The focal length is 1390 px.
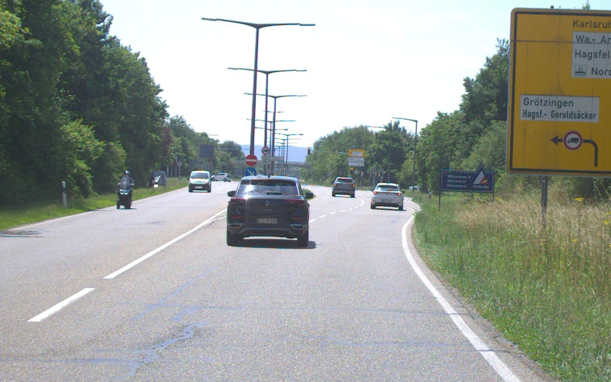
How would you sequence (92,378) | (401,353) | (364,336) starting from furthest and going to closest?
1. (364,336)
2. (401,353)
3. (92,378)

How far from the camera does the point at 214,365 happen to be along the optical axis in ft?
36.6

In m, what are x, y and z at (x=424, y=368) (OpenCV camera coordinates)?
(0.96, 1.42, 11.16)

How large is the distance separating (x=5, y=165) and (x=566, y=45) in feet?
115

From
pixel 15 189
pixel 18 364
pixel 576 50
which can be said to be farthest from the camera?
pixel 15 189

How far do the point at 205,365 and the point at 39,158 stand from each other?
201ft

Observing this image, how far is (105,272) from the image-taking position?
829 inches

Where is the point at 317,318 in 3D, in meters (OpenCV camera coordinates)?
(0.13, 1.37, 15.03)

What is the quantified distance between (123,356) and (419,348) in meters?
2.77

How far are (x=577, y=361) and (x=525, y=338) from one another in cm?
206

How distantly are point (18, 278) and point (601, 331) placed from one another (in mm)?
9176

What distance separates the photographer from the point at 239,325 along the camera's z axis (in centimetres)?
1427

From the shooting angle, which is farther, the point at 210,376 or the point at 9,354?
the point at 9,354

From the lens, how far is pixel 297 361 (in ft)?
37.6

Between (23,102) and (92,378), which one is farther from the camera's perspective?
(23,102)

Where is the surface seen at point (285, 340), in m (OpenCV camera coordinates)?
(-0.19, 1.39, 12.99)

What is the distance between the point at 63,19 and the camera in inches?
2554

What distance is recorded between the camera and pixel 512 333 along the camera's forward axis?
14.0 meters

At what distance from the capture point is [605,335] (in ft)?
43.6

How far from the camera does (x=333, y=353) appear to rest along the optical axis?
12.0 meters

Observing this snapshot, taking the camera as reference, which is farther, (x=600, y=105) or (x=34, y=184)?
(x=34, y=184)

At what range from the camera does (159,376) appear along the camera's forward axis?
414 inches

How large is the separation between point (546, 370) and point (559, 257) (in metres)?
10.1
